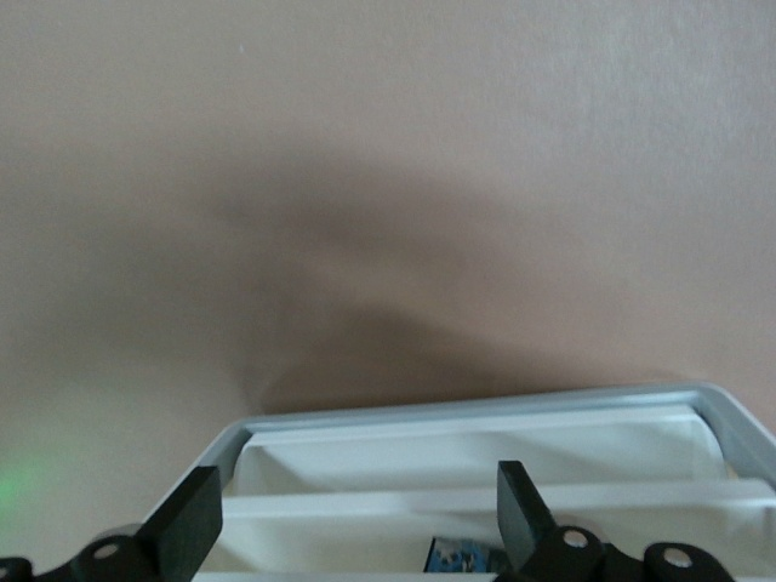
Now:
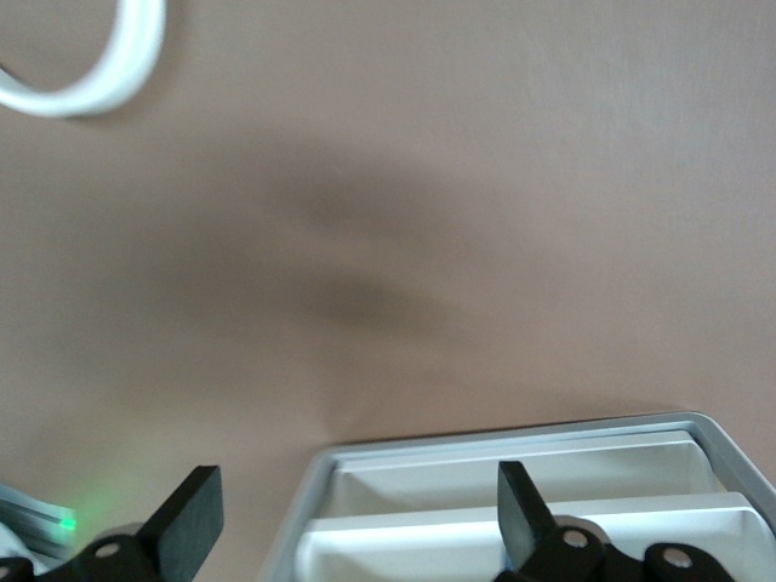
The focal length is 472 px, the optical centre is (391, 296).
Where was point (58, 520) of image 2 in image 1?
out of view
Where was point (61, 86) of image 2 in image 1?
out of view
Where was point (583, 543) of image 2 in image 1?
on the gripper
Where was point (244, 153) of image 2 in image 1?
[120, 19]
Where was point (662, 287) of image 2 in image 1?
[661, 206]
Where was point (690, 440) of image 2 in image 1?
[694, 416]
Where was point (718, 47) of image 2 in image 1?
out of view
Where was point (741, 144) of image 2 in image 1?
out of view
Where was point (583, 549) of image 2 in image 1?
on the gripper
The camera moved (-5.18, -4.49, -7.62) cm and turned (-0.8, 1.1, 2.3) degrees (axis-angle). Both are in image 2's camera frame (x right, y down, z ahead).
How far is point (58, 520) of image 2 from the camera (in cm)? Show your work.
In image 1: out of view, so can't triangulate
Depth ~ 48.3 cm
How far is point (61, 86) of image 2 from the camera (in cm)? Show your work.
In image 1: out of view, so can't triangulate
Depth ~ 31.3 cm
